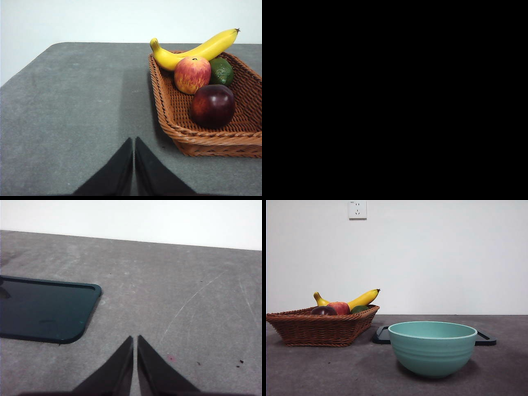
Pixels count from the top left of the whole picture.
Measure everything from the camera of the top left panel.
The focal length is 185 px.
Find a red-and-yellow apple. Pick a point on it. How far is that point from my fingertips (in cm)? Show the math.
Where the fingertips would meet: at (135, 142), depth ≈ 12.3 cm
Red-and-yellow apple: at (192, 74), depth ≈ 34.0 cm
Ahead = object depth − fingertip depth = 34.0 − 12.3 = 21.7 cm
Right of the fingertips ≈ 10.6 cm
Down from the fingertips ≈ -7.3 cm
Straight-line distance = √(ahead² + right² + down²) = √(21.7² + 10.6² + (-7.3)²) = 25.2 cm
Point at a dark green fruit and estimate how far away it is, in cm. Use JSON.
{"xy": [222, 71], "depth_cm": 36.4}
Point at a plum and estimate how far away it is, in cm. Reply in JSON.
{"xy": [213, 105], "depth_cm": 26.8}
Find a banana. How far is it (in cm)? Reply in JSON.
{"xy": [196, 51], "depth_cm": 40.3}
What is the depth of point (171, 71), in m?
0.41
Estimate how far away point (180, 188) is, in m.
0.07
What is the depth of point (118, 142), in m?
0.28
